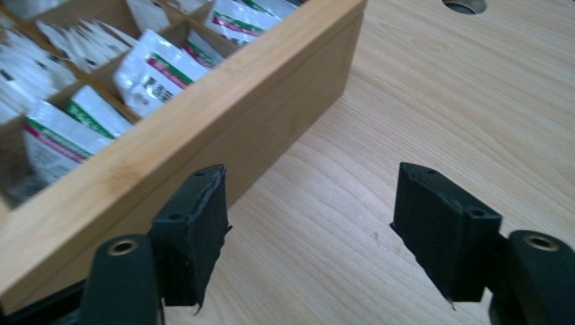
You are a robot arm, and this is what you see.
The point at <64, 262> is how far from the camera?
Depth: 10.4 centimeters.
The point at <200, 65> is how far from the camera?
Depth: 15.4 centimeters.
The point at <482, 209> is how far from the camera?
Depth: 6.9 centimeters.
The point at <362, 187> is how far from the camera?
Depth: 20.8 centimeters.
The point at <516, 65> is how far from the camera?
Depth: 27.5 centimeters.
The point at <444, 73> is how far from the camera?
Depth: 26.8 centimeters.
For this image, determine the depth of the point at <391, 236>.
Approximately 19.1 centimeters.
